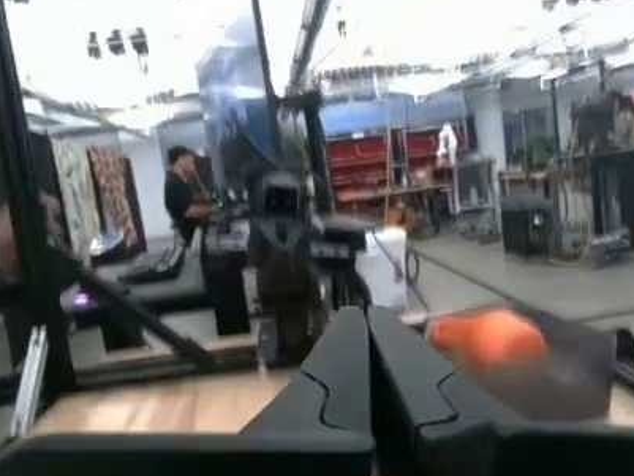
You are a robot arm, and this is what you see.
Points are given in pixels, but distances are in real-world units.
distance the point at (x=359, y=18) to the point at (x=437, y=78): 0.9 meters.
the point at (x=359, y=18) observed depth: 4.7 meters.
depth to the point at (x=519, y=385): 0.5 meters.
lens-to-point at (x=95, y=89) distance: 4.1 meters.
